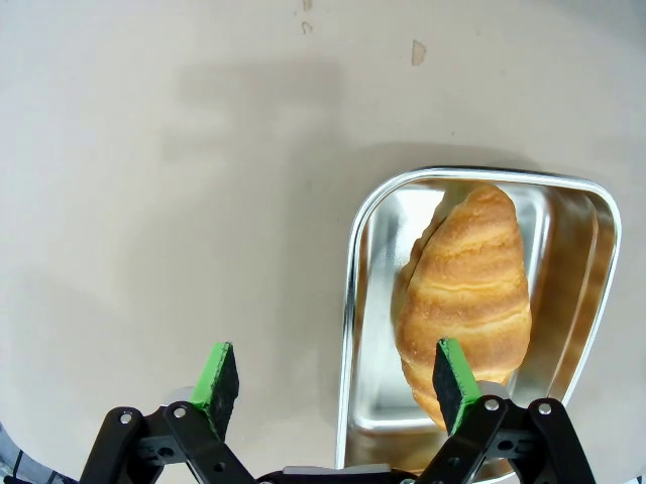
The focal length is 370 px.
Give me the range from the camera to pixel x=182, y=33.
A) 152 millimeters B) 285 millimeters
A

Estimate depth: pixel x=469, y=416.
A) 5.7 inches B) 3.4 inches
B

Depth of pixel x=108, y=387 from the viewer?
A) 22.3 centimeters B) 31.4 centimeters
A

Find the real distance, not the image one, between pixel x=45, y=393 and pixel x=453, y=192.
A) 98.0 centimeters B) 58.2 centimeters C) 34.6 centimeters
C

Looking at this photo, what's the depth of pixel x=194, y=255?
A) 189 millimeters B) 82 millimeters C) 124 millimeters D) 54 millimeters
A

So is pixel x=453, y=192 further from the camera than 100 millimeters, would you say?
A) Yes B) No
A

